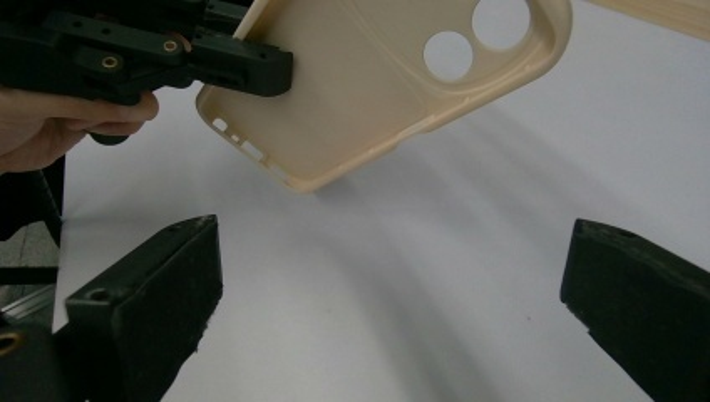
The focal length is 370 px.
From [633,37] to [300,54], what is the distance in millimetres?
271

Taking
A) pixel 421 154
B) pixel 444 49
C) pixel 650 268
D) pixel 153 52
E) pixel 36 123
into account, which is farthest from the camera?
pixel 444 49

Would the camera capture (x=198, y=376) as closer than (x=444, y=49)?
Yes

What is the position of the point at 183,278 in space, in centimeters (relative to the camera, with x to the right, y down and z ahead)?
(-3.2, 1.5, 6.9)

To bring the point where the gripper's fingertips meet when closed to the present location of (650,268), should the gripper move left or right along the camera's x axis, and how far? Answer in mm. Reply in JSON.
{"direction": "right", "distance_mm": 42}

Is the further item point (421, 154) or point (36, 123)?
point (421, 154)

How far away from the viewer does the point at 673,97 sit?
23.3 cm

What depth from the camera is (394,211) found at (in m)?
0.238

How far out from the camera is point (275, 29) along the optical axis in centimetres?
14.8

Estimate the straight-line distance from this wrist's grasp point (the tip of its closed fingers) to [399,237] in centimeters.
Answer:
11.7

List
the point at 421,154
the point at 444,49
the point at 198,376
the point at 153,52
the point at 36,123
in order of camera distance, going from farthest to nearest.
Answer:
the point at 444,49
the point at 421,154
the point at 198,376
the point at 36,123
the point at 153,52

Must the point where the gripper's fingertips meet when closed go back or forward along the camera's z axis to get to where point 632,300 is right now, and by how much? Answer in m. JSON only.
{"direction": "back", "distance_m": 0.046}

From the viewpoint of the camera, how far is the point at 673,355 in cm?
6.1

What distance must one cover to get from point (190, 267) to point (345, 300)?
150 millimetres

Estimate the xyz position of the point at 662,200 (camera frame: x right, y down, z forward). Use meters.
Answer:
(0.168, 0.000, 0.197)

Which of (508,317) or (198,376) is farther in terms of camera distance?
(198,376)

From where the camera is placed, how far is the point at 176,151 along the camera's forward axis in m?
0.347

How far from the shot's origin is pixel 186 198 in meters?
0.302

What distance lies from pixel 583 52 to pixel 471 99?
0.203 meters

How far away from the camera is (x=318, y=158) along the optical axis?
0.640 feet

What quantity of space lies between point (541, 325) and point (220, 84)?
186mm

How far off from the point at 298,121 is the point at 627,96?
223 mm

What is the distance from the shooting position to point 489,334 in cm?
18.0

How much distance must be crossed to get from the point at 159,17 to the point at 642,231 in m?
0.259

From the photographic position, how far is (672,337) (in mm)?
60

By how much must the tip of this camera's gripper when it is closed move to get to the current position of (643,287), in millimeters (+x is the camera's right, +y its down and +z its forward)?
(42, 9, -49)

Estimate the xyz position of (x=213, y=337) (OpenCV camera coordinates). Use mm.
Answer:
(-85, 83, 220)
